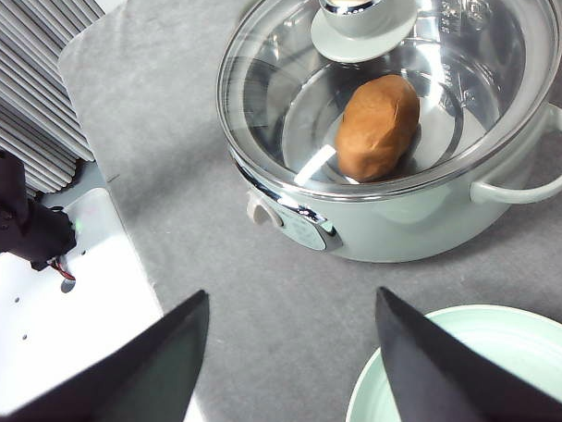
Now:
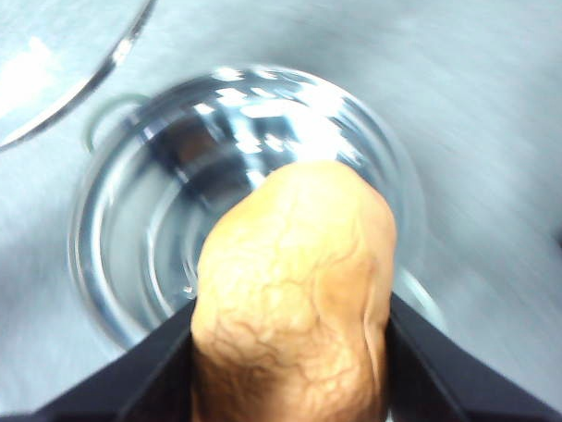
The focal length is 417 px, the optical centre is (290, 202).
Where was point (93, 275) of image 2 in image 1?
[239, 116]
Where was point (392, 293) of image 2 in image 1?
moved
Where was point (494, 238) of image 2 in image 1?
out of view
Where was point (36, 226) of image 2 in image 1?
[192, 135]
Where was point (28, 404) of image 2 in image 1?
[171, 270]
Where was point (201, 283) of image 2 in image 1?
moved
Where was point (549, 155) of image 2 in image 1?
out of view
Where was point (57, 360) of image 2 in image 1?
[199, 237]
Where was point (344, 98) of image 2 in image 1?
out of view
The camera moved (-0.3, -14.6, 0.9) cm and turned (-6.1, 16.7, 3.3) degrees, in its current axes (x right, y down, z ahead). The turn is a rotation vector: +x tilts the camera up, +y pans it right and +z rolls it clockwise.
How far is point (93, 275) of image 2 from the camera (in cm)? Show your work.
In image 1: (239, 116)
Lens distortion: small
Corrected for the turn = (239, 116) rotated by (6.1, -16.7, -3.3) degrees = (96, 66)
Parallax in y = 66 - 275 = -209 px
Pixels from centre = 66 - 202 = -136 px
Depth = (focal length · move down - pixels from centre · move ahead) / parallax = (417 · (-14.6) - (-136) · 0.9) / (-209) = (-6088.2 - (-122.4)) / (-209) = -5965.8 / (-209) = 28.5 cm
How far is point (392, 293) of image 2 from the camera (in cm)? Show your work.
In image 1: it moved, so can't triangulate
Depth ≈ 11.8 cm
